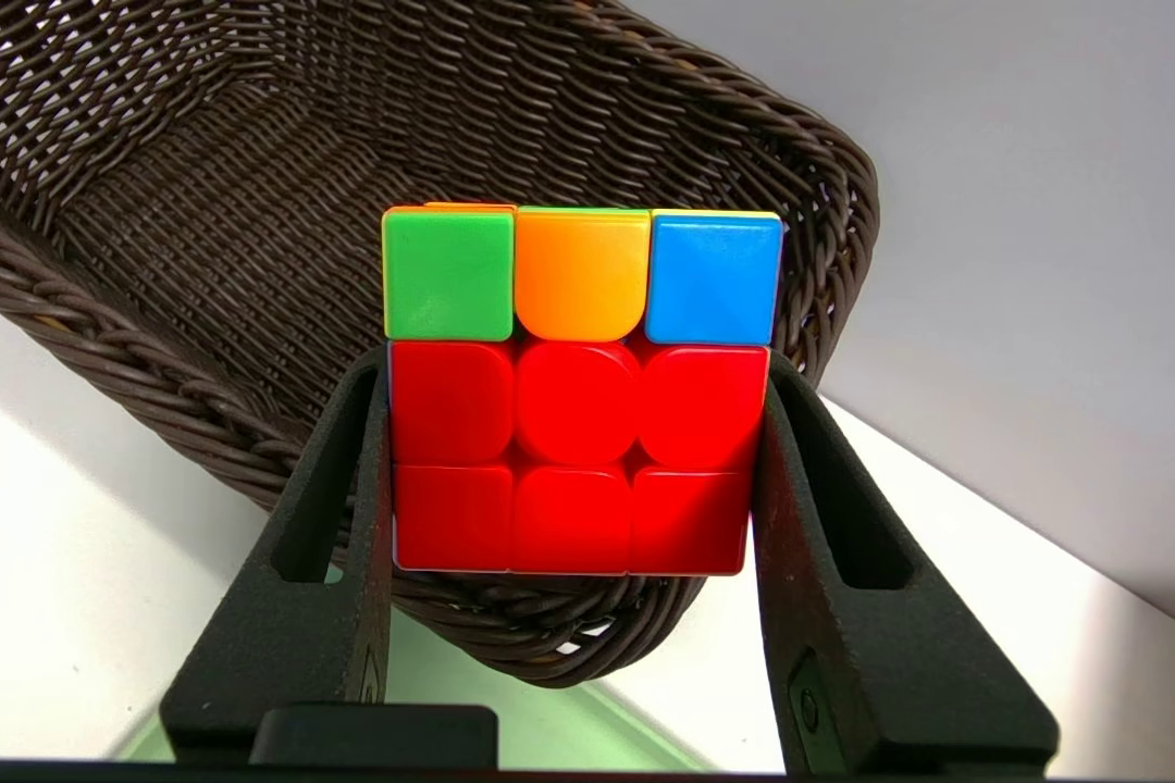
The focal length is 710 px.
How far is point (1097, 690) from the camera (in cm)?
26.2
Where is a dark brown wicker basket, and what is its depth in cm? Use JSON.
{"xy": [139, 159], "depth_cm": 28.8}
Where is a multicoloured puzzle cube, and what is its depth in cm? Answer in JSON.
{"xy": [579, 317], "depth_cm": 11.1}
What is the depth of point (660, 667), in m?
0.241
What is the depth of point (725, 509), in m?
0.119
